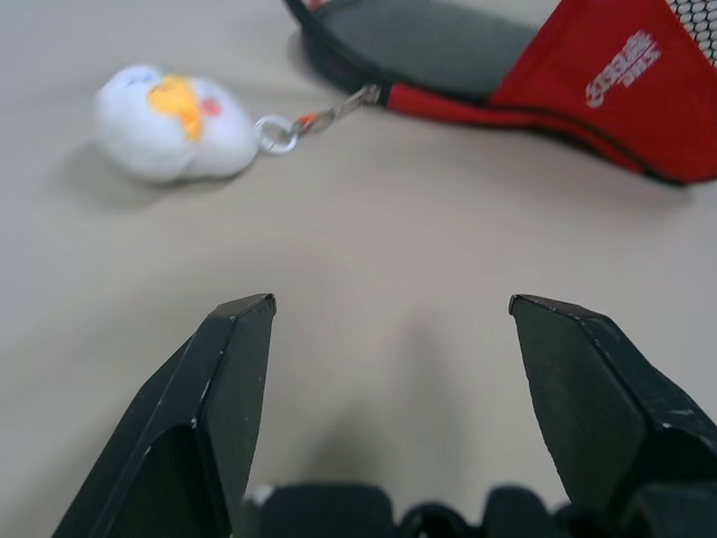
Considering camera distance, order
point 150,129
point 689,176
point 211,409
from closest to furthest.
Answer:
point 211,409 < point 150,129 < point 689,176

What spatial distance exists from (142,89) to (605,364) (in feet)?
0.576

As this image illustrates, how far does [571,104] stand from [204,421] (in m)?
0.238

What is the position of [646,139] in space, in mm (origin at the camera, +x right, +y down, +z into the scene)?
(148, -67, 225)

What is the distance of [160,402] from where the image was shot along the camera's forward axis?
6.3cm

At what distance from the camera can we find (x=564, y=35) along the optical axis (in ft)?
0.686

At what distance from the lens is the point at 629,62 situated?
20.5 centimetres

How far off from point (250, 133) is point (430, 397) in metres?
0.134

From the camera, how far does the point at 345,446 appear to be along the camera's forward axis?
0.120 m

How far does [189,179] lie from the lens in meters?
0.201

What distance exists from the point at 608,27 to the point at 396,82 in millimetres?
101

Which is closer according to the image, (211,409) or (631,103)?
(211,409)

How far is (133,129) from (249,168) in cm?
5.5

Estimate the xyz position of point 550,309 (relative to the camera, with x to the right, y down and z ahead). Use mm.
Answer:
(38, 8, 87)

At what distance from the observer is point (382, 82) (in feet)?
0.765

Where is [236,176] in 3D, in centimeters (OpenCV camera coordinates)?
(-5.7, -4.3, 20.5)

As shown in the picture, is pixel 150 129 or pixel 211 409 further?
pixel 150 129

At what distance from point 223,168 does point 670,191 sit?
0.761ft

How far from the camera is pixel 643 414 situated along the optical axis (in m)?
0.060

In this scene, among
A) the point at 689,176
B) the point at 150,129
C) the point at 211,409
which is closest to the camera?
the point at 211,409

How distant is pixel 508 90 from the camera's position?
0.764 feet

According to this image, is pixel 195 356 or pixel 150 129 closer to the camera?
pixel 195 356

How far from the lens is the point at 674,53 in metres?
0.196
